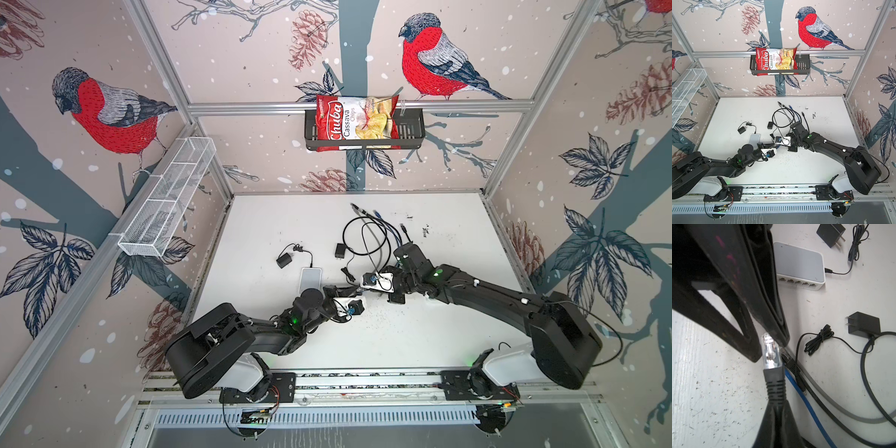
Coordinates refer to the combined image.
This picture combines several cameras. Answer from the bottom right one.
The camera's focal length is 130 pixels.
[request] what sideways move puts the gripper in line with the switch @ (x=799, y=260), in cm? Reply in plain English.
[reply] To line the gripper up with the switch @ (x=799, y=260), it needs to move 4.3 centimeters to the right.
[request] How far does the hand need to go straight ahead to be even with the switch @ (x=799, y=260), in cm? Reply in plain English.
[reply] In the gripper's forward direction, the gap from the tips to the switch @ (x=799, y=260) measures 20.1 centimeters.
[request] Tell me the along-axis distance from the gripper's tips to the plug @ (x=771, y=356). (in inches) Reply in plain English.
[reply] The forward offset of the plug @ (x=771, y=356) from the gripper's fingertips along the gripper's axis is 0.3 inches.
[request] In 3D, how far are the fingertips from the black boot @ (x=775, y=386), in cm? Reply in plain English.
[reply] The straight-line distance between the gripper tips and the black boot @ (x=775, y=386) is 2.4 centimeters.
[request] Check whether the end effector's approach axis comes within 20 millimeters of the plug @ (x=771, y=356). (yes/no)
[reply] no
